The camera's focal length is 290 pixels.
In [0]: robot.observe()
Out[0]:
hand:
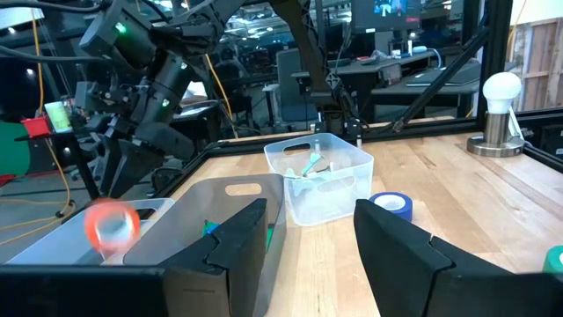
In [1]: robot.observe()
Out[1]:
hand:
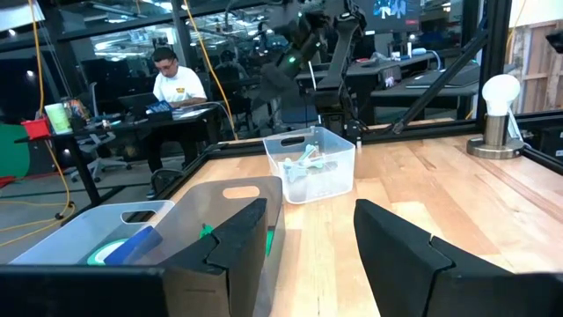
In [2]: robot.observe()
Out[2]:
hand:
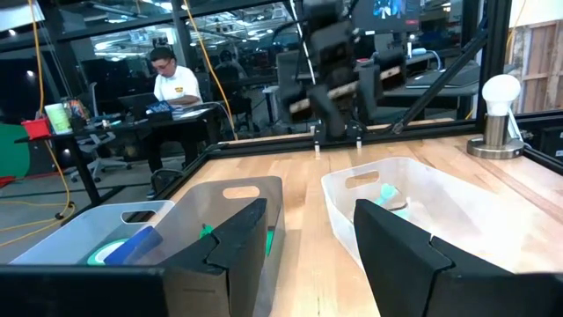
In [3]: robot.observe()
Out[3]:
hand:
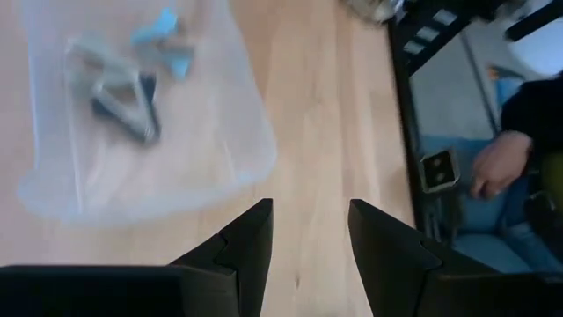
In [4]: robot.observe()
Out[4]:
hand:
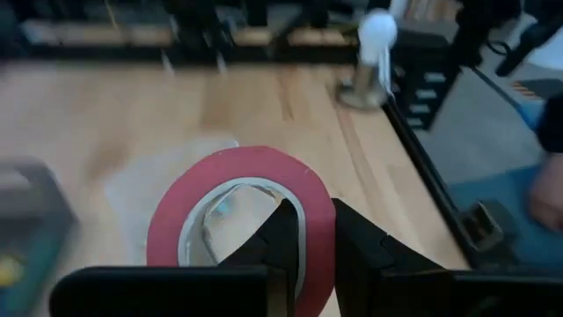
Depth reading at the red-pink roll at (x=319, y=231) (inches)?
3.6 inches

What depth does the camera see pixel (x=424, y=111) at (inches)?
28.7 inches

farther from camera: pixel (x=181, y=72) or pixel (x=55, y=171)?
pixel (x=181, y=72)

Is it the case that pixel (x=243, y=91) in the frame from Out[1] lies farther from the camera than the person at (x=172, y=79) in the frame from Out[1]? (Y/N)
Y

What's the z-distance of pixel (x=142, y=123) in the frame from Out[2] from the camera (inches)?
80.5 inches

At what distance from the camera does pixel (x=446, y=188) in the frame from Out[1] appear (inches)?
18.9 inches

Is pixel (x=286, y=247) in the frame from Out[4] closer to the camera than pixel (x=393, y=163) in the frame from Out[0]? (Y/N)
Y

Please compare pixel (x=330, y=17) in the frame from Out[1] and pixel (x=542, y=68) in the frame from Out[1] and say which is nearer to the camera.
pixel (x=330, y=17) in the frame from Out[1]

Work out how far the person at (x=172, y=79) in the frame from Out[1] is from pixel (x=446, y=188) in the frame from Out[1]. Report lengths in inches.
89.2 inches

